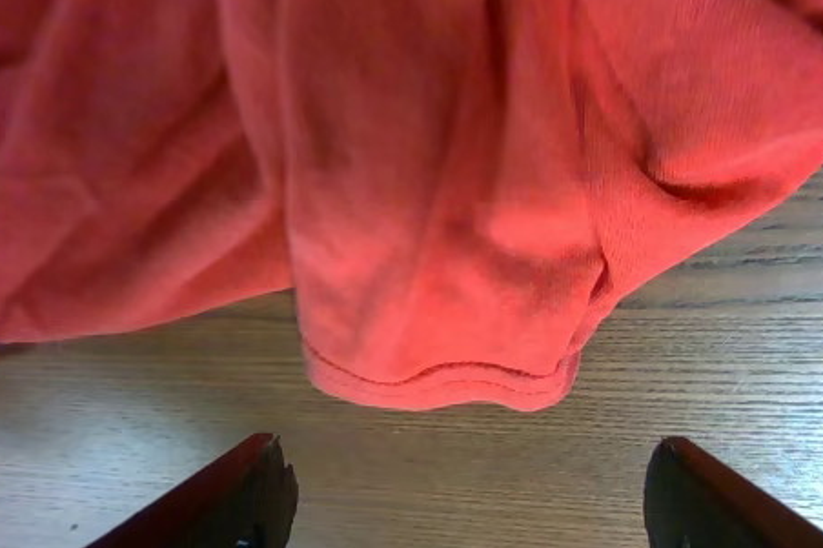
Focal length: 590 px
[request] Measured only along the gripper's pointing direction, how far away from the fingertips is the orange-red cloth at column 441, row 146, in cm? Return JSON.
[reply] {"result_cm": 6.2}
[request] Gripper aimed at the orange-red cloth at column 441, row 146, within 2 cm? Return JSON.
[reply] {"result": false}
